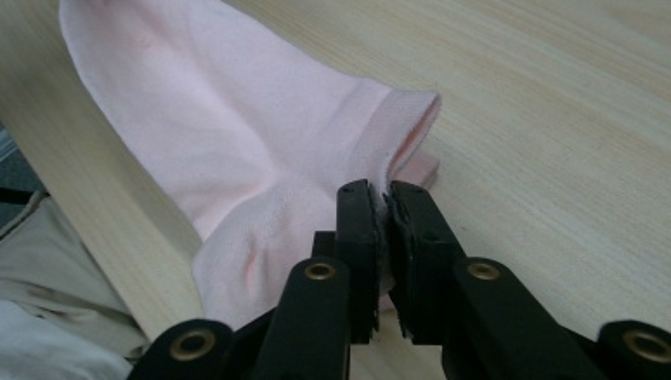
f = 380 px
In camera coordinates, the spot at pixel <469, 231> has a depth of 0.143 m.
The sock located at <214, 129> lies at roughly 0.159 m from the camera.
In this image, the depth of the spot at pixel <307, 157> is roughly 0.134 m.
The distance from the camera to the spot at pixel <448, 170> is 0.154 m.
From the viewpoint of this photo, the spot at pixel <52, 285> is 0.228 m away.
